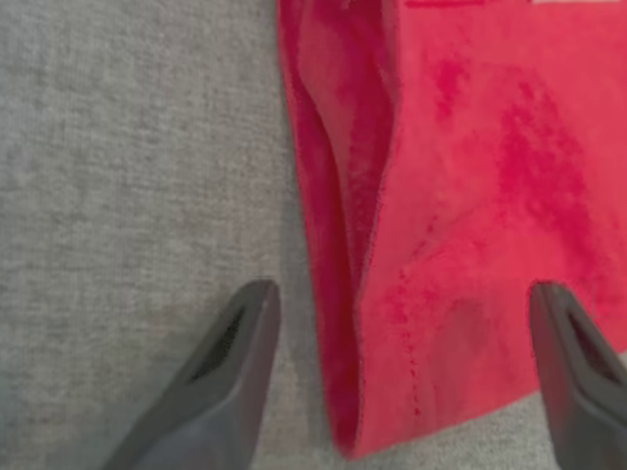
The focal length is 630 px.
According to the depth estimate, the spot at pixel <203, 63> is 11.3 cm from the camera.
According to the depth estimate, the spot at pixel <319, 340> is 11.4 cm from the camera.
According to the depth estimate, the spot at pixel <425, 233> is 11.7 cm from the camera.
